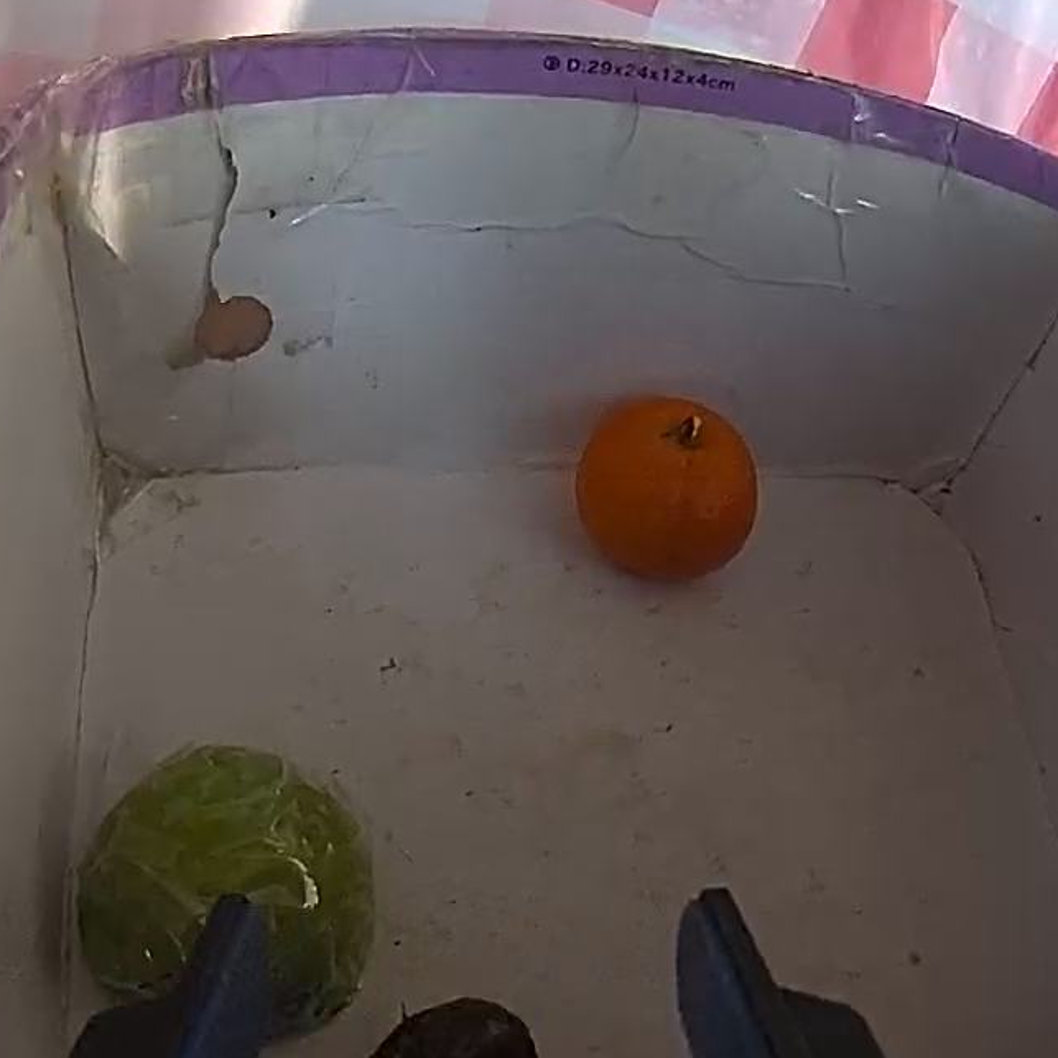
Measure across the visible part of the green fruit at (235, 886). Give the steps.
True span ≈ 5.5 cm
Edges: (84, 854), (374, 916)
Span in the image = √((374 - 84)² + (916 - 854)²) = 297 px
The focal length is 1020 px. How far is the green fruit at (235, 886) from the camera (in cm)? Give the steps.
Depth = focal length · true span / span in the image = 1020 · 5.5 / 297 = 18.9 cm
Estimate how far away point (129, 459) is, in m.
0.238
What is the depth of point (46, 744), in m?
0.190
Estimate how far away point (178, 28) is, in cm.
22.9
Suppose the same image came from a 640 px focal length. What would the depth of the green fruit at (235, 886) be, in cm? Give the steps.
Depth = focal length · true span / span in the image = 640 · 5.5 / 297 = 11.9 cm
